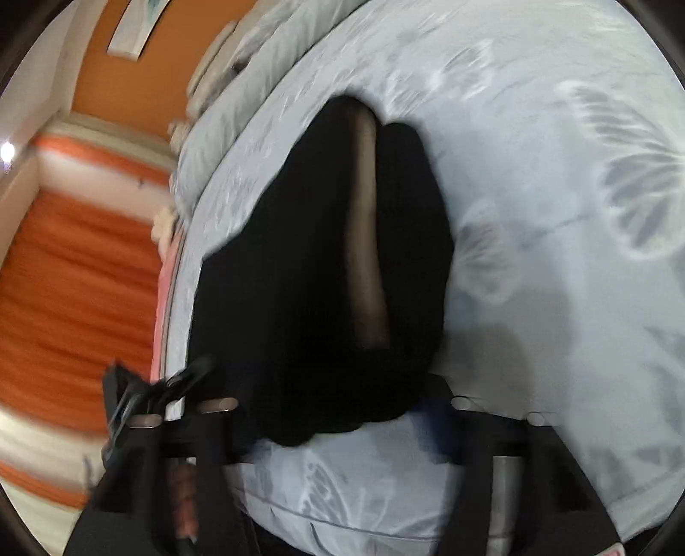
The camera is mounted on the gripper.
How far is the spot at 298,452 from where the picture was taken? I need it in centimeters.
~16.1 centimeters.
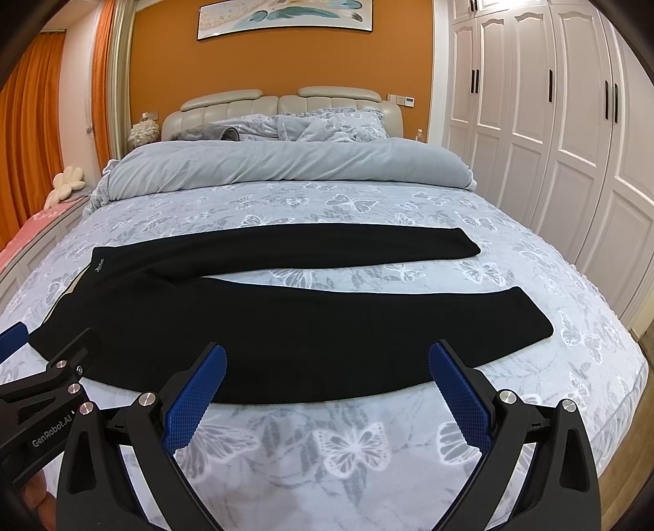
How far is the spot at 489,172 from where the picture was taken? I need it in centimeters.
~147.1 centimeters.
